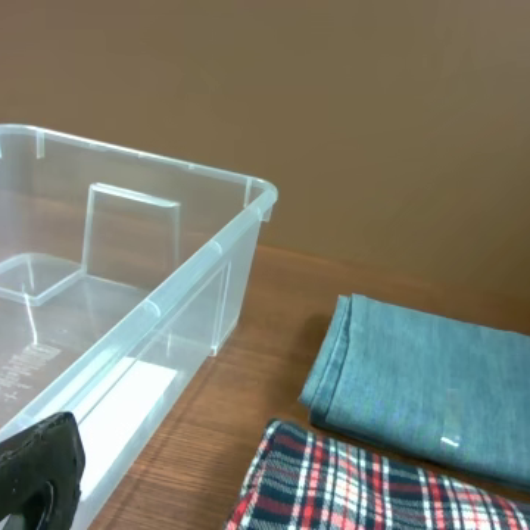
How does the arm need to move the fingertips, in the gripper frame, to reach the plaid? Answer: 0.3 cm left, 15.2 cm down, 11.9 cm forward
how far ahead of the gripper tips is the container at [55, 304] along its axis Answer: about 30.3 cm
Would the hand remain short of the denim following a 50 cm forward move along its axis? Return a boolean. Answer: false
Which direction, left or right, aligns the end effector with the container? Answer: left
